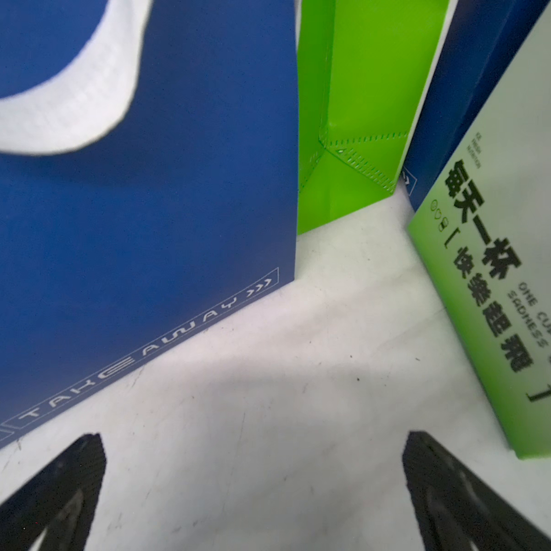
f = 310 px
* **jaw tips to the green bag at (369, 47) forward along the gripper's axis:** 9.6 centimetres
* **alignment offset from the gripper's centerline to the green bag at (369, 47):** 4.9 centimetres right, then 11.1 centimetres up
